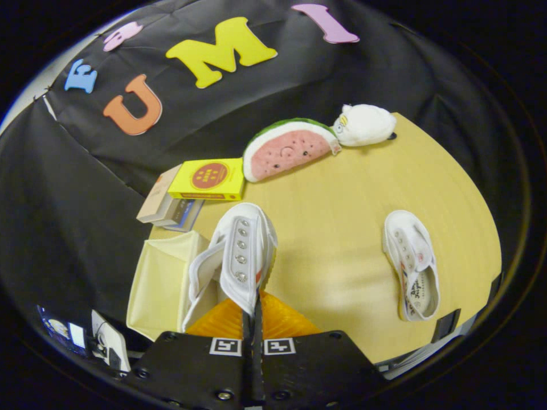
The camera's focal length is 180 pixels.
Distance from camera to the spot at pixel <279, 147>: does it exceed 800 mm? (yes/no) No.
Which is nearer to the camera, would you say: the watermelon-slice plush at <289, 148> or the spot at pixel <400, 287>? The spot at pixel <400, 287>.
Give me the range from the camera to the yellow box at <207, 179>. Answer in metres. 0.584 m.
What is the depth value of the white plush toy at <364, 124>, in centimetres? 42.2 cm.
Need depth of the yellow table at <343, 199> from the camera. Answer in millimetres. 425 mm.
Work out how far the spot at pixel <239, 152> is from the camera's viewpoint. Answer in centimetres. 82.6 cm.
